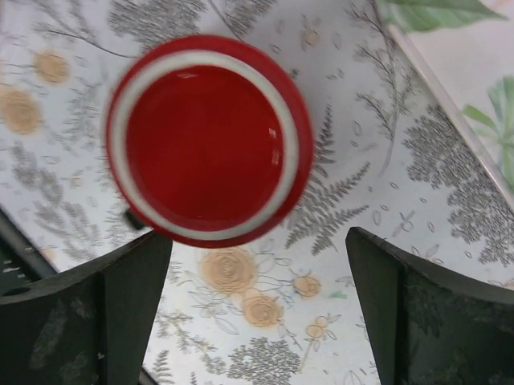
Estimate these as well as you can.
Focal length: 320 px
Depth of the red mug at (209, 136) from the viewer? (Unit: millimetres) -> The camera is 118 mm from the red mug at (209, 136).
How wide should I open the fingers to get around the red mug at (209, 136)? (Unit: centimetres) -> Best guess: 7.6 cm.
